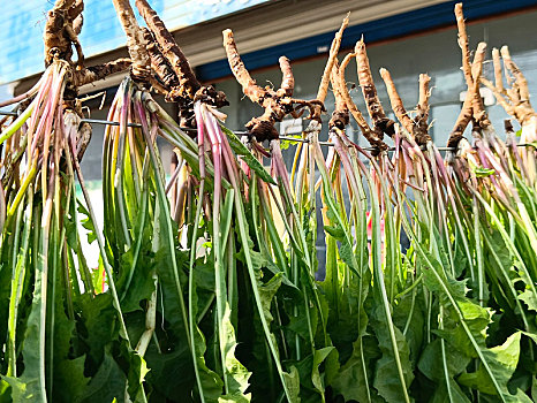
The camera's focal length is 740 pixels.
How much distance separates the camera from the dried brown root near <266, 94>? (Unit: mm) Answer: It's 656 millimeters away.
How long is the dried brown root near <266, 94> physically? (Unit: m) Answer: It's 0.100 meters long.
